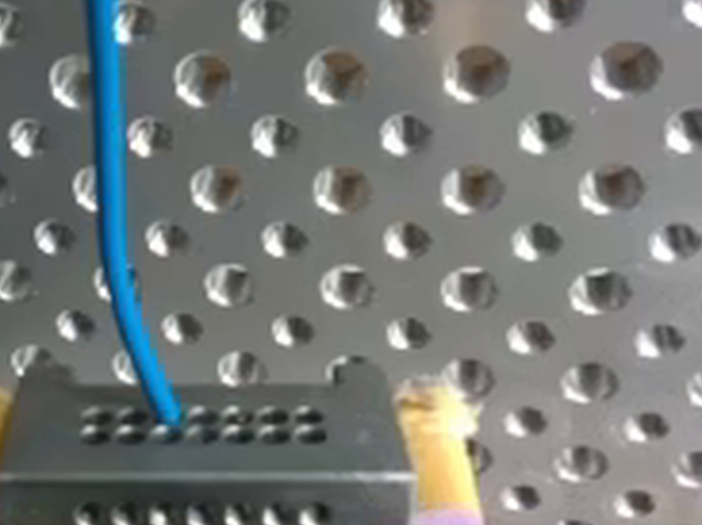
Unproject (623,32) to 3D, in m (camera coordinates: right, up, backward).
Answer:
(0.037, 0.031, -0.164)

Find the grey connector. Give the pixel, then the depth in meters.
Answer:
(201, 438), 0.112 meters

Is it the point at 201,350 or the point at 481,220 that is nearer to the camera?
the point at 481,220

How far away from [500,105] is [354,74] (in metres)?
0.022

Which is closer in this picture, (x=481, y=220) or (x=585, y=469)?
(x=481, y=220)

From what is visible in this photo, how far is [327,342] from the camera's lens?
203mm

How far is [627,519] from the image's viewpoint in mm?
224

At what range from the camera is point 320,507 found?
0.110 metres

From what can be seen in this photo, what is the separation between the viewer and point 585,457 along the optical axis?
0.219m

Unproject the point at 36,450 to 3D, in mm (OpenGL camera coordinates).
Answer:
(-31, -19, -111)

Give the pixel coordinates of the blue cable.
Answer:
(97, 93)

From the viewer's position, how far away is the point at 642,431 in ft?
0.697

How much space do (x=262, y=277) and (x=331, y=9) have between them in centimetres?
5.0

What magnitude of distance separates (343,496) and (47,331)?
11.2 cm

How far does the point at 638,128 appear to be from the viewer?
0.571 feet

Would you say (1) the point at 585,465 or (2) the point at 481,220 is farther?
(1) the point at 585,465

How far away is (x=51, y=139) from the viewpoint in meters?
0.181

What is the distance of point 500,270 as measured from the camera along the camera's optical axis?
191mm

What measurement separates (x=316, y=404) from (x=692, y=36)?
0.082 meters
